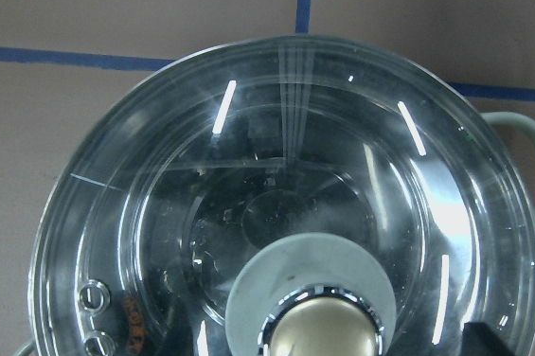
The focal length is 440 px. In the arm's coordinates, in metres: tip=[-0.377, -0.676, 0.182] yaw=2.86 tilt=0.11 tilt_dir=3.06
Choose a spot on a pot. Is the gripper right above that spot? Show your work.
Pot: pixel (346, 270)
Where the gripper would land: (324, 334)
Offset right in the picture ≈ 0.009 m
Offset up in the picture ≈ 0.022 m
Picture right, in the arm's axes = (cos(yaw), sin(yaw)) = (cos(2.86), sin(2.86)) = (-0.961, 0.278)
Picture up, in the arm's axes = (-sin(yaw), cos(yaw)) = (-0.278, -0.961)
Move = offset right × picture right + offset up × picture up = 0.009 × (-0.961, 0.278) + 0.022 × (-0.278, -0.961) = (-0.015, -0.019) m
Goal = tip + move = (-0.377, -0.676) + (-0.015, -0.019) = (-0.392, -0.695) m
Length of the move = √((-0.015)² + (-0.019)²) = 0.024 m
Lined up (within 0.02 m)? 0.024 ≥ 0.02, so no
